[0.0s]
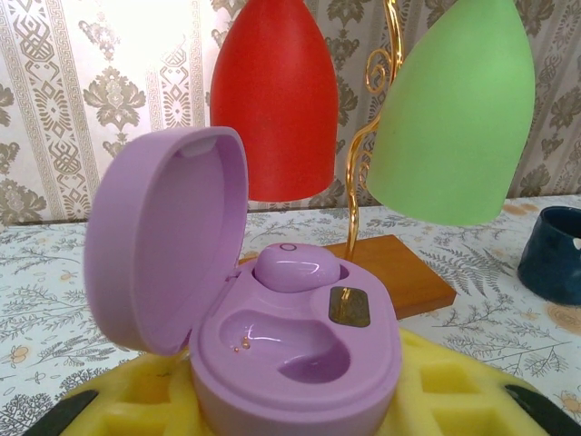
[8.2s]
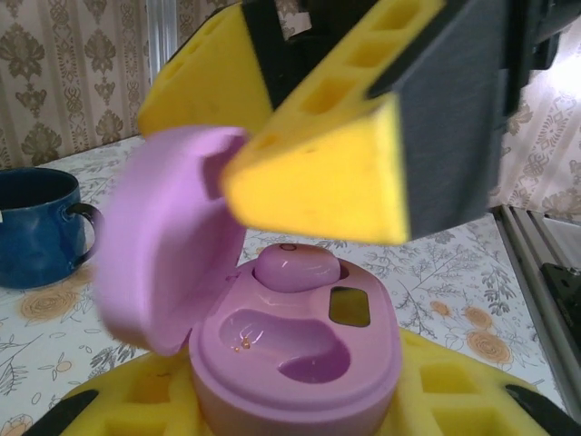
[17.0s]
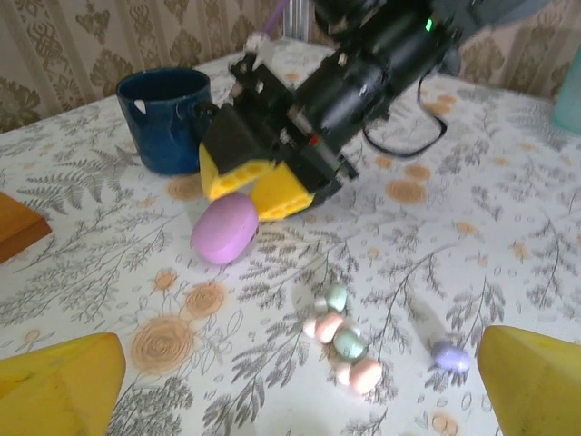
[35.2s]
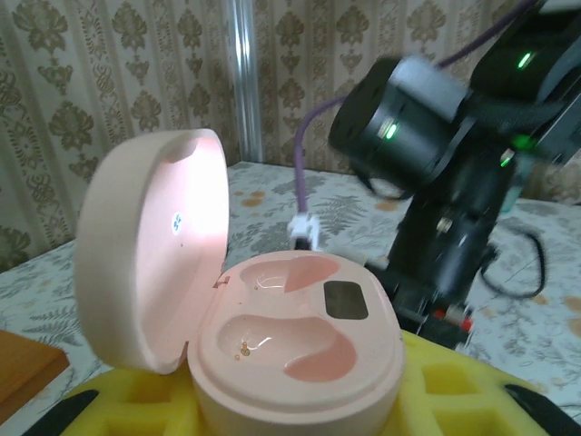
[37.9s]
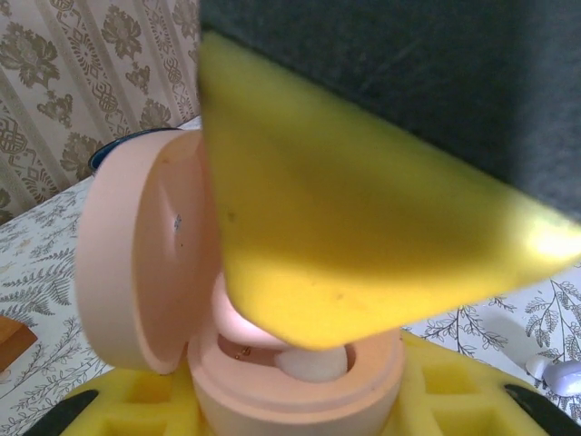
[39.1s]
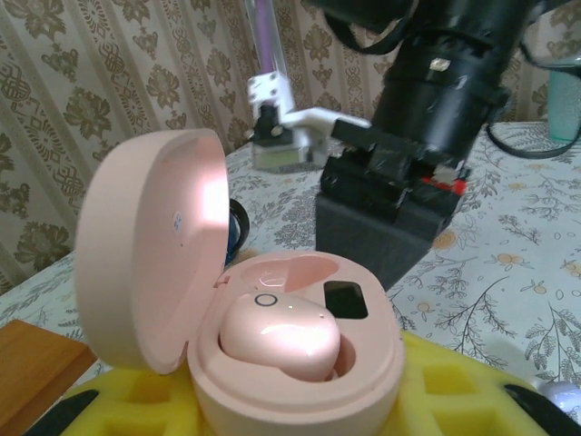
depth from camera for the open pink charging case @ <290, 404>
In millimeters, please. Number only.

48

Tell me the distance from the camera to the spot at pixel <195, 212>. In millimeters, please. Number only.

87

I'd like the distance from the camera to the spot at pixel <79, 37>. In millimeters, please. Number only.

485

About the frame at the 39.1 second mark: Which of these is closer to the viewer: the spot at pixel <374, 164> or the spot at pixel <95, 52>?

spot at pixel <374, 164>

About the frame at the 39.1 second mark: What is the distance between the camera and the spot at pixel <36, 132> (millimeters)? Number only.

457

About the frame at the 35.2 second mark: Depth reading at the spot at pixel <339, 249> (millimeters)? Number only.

474

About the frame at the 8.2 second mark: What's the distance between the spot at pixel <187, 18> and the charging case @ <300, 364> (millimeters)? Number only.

806

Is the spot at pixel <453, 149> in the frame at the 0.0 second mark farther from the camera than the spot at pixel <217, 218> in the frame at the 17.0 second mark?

no

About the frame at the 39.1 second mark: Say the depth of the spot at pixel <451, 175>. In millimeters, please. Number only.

149

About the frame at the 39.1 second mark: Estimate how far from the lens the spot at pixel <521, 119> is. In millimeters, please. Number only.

607

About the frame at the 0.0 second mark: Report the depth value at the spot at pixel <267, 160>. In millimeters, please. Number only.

196

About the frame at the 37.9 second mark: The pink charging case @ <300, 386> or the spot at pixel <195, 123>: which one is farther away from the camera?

spot at pixel <195, 123>

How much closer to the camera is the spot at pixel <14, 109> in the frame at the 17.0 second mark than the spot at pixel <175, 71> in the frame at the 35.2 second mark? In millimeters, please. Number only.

223

